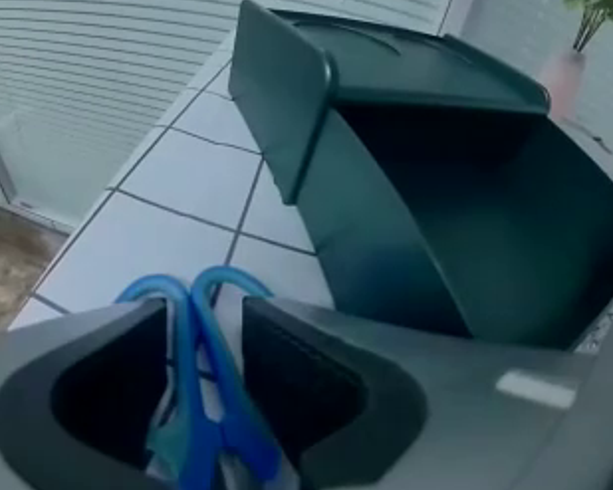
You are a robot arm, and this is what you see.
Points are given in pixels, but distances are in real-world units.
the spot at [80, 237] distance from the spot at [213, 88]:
18.3 centimetres.
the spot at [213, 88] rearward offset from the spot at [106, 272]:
11.6 centimetres.
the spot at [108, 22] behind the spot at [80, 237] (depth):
22.3 centimetres.
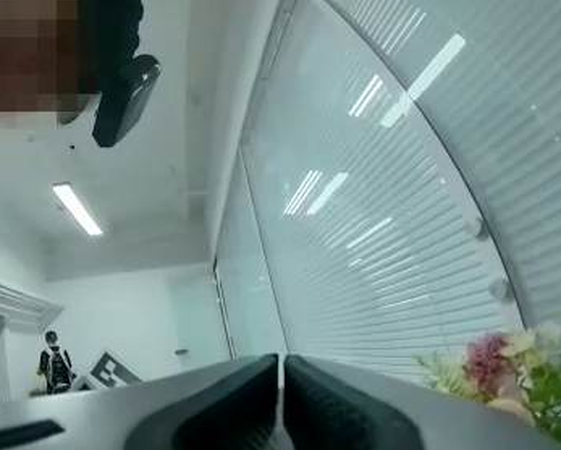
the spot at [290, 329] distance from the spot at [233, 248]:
131.8 centimetres.
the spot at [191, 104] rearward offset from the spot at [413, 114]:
208.6 centimetres.
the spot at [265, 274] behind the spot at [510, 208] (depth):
113.3 centimetres.
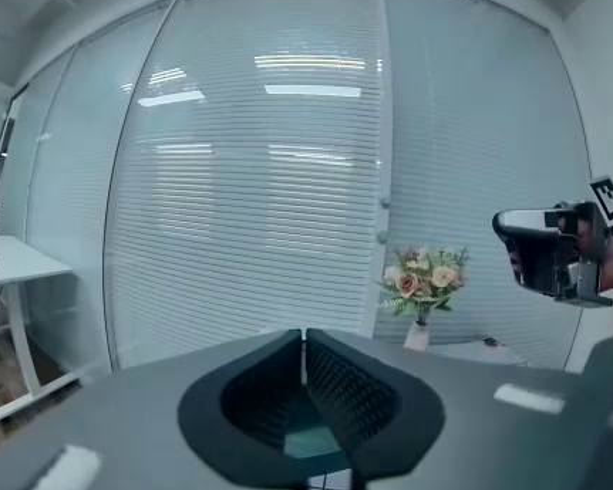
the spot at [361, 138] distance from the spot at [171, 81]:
84.4 centimetres.
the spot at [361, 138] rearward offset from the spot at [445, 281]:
27.3 centimetres.
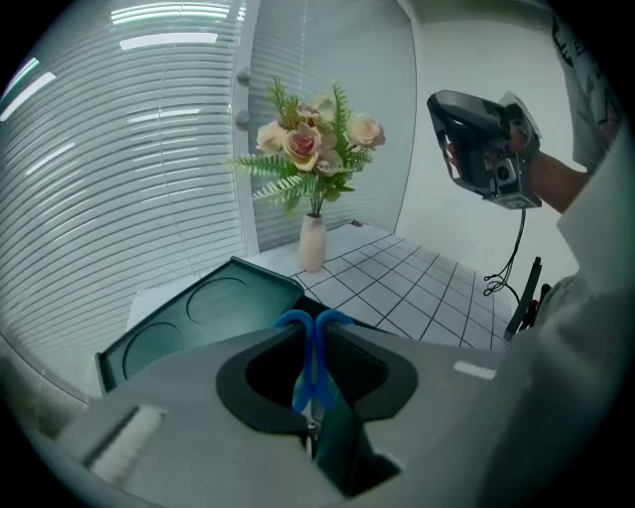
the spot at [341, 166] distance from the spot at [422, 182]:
106.7 centimetres.
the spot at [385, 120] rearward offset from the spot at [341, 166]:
37.4 centimetres.
